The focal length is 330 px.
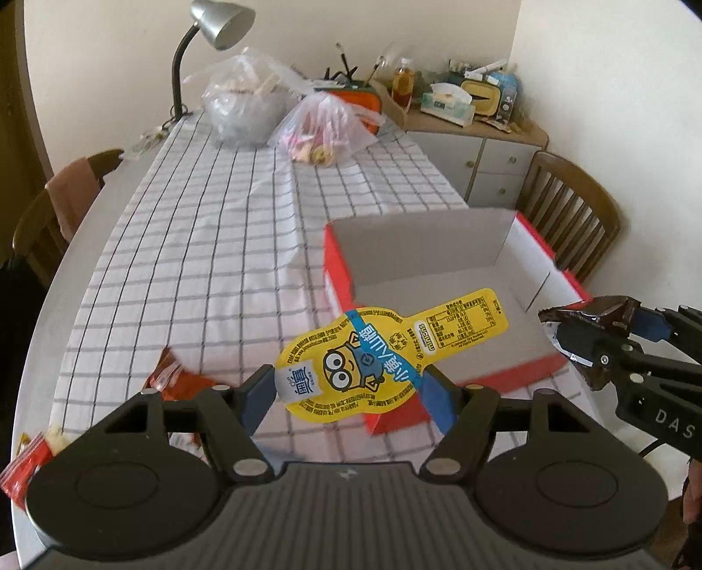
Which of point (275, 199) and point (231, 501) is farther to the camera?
point (275, 199)

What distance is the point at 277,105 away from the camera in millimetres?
645

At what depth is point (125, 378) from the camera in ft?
1.01

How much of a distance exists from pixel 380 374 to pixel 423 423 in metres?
0.21

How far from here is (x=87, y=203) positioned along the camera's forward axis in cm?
66.4

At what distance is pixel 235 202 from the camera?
0.55 metres

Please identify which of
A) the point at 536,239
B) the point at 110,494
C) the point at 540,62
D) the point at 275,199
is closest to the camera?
the point at 110,494

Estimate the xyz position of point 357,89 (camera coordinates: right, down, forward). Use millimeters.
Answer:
(22, -457, 641)

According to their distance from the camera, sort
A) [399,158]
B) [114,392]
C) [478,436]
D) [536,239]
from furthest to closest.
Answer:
1. [399,158]
2. [536,239]
3. [114,392]
4. [478,436]

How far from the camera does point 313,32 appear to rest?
2.646 feet

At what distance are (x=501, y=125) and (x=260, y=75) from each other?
82.8 centimetres

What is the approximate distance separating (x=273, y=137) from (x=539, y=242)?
58.6 cm

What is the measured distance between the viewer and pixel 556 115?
0.87m

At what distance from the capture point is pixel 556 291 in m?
0.36

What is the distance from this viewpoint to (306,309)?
15.77 inches

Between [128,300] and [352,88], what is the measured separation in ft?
2.05

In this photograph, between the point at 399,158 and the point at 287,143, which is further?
the point at 399,158

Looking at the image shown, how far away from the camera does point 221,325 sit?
37.5 cm

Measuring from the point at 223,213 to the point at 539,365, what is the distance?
1.693 ft

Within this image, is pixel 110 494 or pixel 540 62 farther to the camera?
pixel 540 62

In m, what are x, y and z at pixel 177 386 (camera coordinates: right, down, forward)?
(-0.157, 0.088, 0.265)

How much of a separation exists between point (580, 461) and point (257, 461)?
7.2 cm

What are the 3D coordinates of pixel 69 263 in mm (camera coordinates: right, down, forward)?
(-486, -50, 419)
